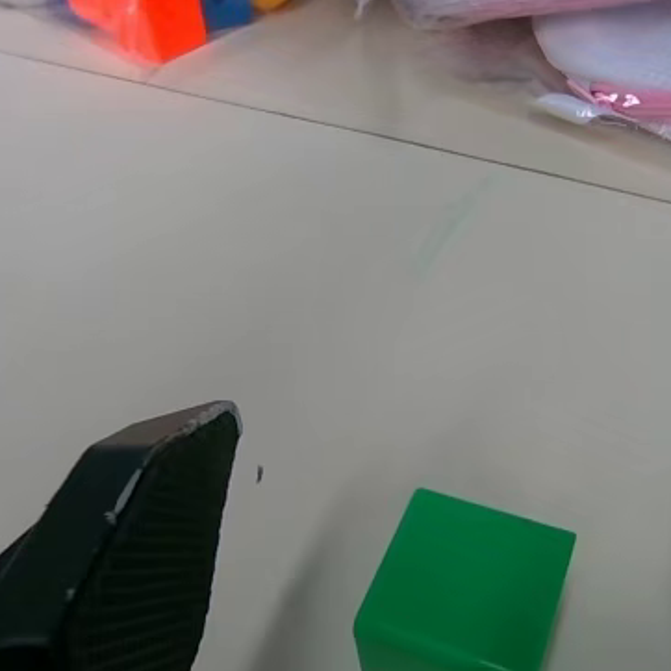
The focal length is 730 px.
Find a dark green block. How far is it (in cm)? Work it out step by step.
Position in the image: (466, 614)
Edge pixels: (368, 591), (551, 645)
Apparent span = sqrt((551 - 368)**2 + (645 - 591)**2) = 191 px
Physical span ~ 2.9 cm
Distance from the camera = focal length * physical span / apparent span = 730 * 2.9 / 191 = 11.1 cm
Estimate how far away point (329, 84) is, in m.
0.31
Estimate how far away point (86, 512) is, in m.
0.07
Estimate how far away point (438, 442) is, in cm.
16.6
